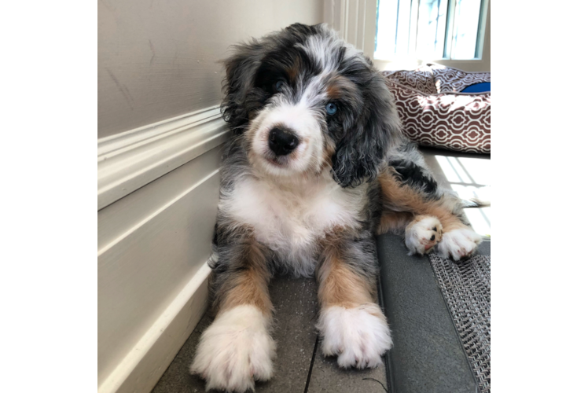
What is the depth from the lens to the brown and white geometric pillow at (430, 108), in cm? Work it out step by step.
Opposite edges: (383, 74), (490, 74)
True size parallel to the image plane ~ 28.5 cm
Size in pixels = 490 - 383 = 107 px
Focal length ~ 380 px
Depth = focal length * true size / size in pixels = 380 * 28.5 / 107 = 101.2 cm
